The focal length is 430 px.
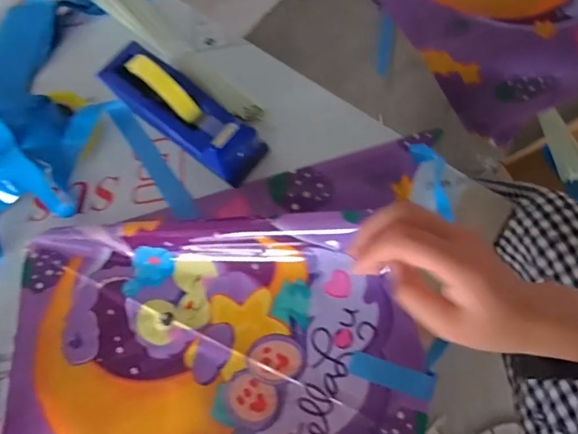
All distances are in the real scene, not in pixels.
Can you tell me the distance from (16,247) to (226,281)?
0.279 m

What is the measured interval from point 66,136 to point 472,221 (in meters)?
0.542

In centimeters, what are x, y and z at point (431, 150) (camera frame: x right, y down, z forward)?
(18.4, -8.5, 52.5)

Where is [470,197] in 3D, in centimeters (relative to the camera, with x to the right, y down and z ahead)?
(23.4, -2.5, 52.2)

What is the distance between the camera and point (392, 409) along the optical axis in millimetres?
478

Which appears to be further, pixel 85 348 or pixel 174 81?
pixel 85 348

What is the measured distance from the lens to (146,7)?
686mm

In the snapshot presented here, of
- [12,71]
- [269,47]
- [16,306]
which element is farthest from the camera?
[269,47]

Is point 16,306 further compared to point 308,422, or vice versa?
point 16,306

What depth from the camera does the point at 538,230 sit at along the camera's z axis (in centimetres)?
45.1

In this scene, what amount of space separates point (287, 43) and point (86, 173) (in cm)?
70.1

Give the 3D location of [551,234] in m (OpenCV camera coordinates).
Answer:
(0.289, 0.020, 0.438)

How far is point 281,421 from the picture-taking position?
0.499 meters

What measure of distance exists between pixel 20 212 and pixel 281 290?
1.196 ft

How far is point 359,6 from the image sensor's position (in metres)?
1.193

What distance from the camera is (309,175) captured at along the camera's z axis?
1.848 feet

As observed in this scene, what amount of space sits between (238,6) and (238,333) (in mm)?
984

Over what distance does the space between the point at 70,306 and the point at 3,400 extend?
0.115 meters

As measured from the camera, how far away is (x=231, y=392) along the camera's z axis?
1.699 feet

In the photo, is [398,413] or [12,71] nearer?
[398,413]

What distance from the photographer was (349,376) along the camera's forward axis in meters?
0.496

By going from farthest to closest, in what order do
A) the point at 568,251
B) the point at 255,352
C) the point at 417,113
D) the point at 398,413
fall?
the point at 417,113, the point at 255,352, the point at 398,413, the point at 568,251

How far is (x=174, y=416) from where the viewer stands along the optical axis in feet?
1.732
